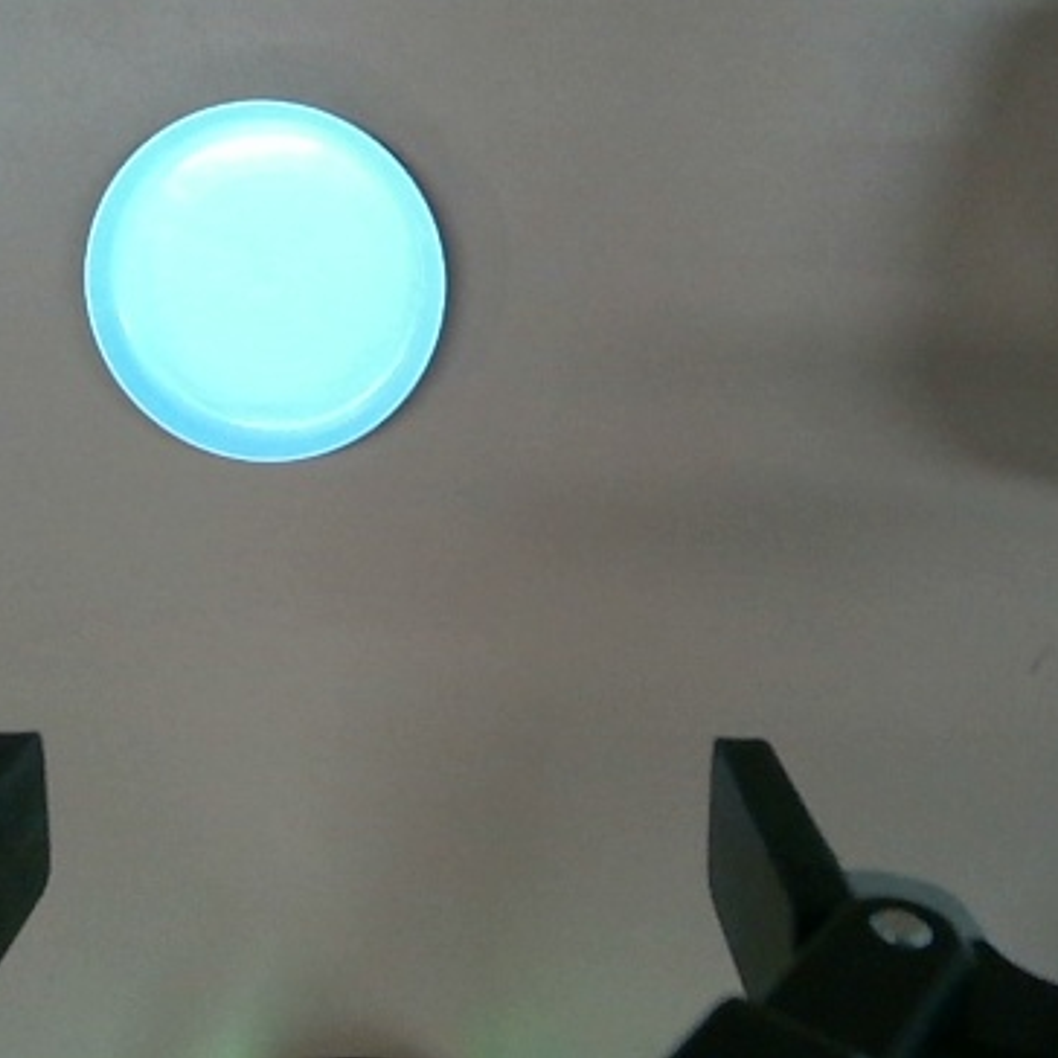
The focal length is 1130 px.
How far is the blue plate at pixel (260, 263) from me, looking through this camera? 59.0 cm.
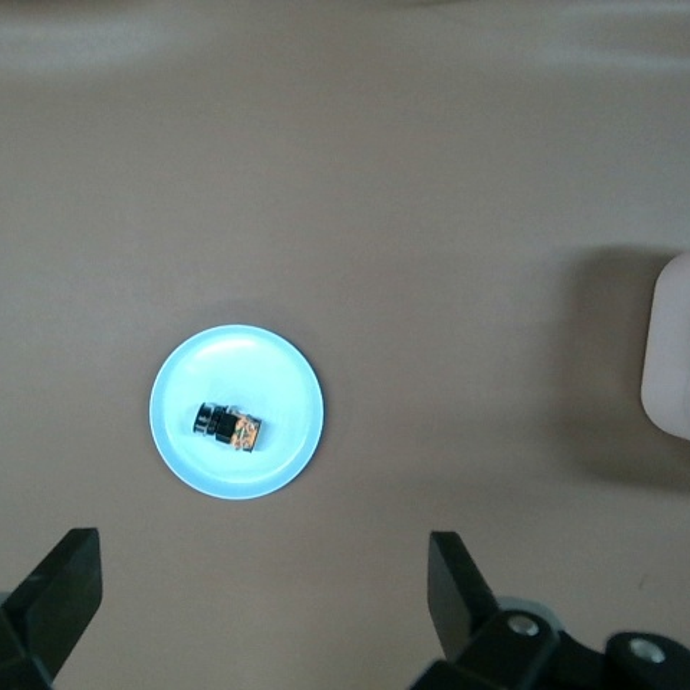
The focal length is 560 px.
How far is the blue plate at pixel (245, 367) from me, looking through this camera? 60.6 cm.
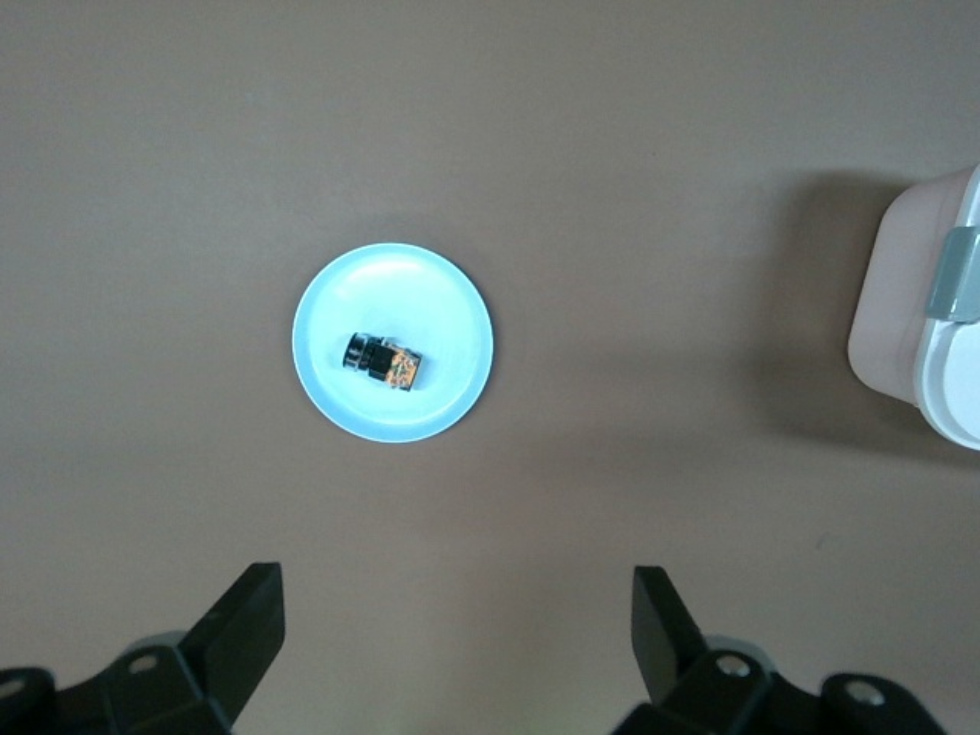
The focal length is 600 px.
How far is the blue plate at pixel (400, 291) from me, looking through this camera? 55.4 cm.
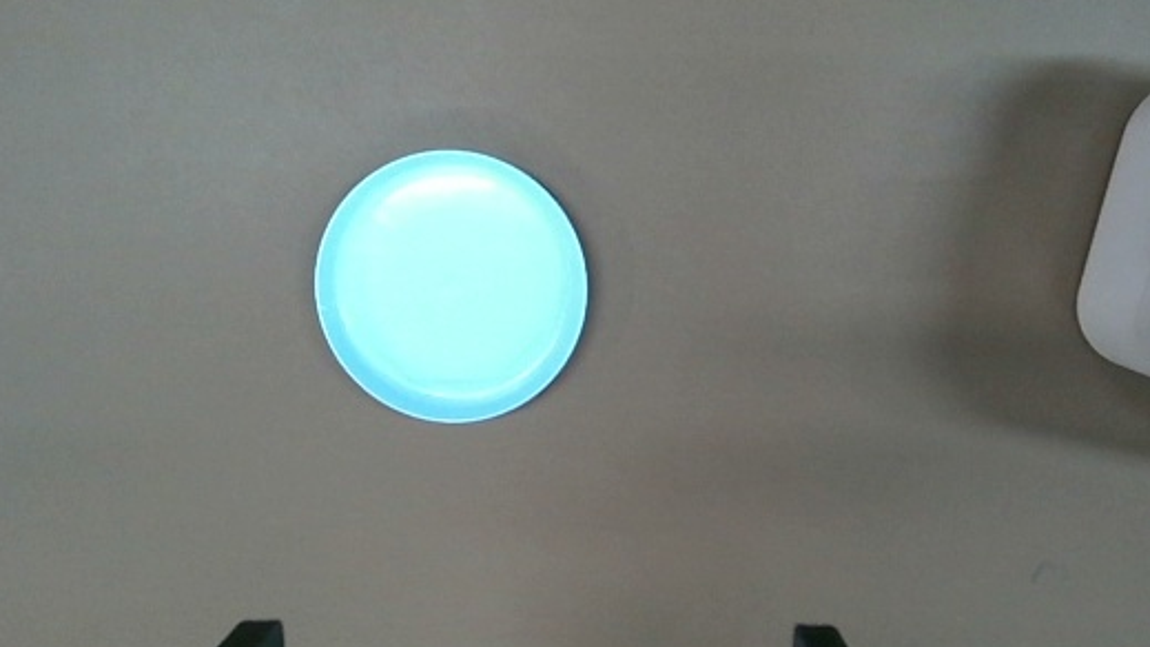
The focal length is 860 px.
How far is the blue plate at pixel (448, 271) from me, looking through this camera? 59.6 cm.
